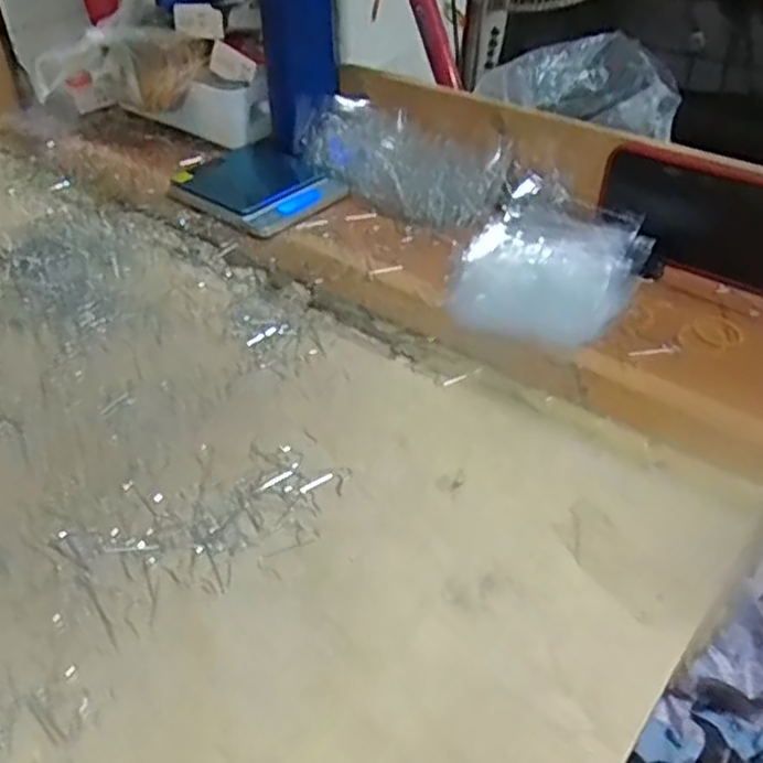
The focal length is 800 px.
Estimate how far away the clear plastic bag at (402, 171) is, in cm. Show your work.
Opposite edges: (296, 125), (503, 195)
True span ≈ 19.4 cm
Apparent span = sqrt((503 - 296)^2 + (195 - 125)^2) = 219 px
Depth = focal length * true span / apparent span = 800 * 19.4 / 219 = 70.9 cm
